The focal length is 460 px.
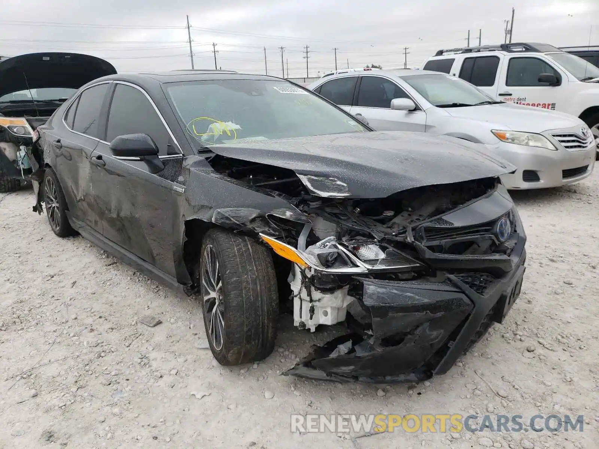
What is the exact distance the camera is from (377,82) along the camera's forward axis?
22.9ft

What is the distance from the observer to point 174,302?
11.3 feet

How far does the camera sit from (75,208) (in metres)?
4.33

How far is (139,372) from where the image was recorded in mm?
2654

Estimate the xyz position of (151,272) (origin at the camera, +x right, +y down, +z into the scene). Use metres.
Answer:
(-1.05, 0.34, 3.26)

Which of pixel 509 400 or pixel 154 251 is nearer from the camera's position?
pixel 509 400

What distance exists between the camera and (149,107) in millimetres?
3158

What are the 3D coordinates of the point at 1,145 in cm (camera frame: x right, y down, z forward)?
(-450, -119, 699)

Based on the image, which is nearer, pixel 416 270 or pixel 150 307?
pixel 416 270

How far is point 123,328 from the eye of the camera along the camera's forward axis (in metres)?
3.12

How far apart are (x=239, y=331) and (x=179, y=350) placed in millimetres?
682

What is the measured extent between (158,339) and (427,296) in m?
1.81

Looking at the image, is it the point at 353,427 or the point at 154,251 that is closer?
the point at 353,427

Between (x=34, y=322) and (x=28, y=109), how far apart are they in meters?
5.14

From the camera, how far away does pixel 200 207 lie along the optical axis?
8.41 feet

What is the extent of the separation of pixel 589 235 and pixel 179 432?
4181 millimetres

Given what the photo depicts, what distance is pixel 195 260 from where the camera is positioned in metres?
2.90

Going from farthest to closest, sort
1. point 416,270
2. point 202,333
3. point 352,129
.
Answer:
point 352,129 > point 202,333 > point 416,270

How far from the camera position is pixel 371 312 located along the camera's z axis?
1.99 m

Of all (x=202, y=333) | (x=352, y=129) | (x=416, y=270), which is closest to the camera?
(x=416, y=270)

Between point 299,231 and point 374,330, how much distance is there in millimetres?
611

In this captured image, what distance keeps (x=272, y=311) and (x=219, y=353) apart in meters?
0.43

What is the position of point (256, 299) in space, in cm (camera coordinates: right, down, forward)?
(-22, 38, 235)
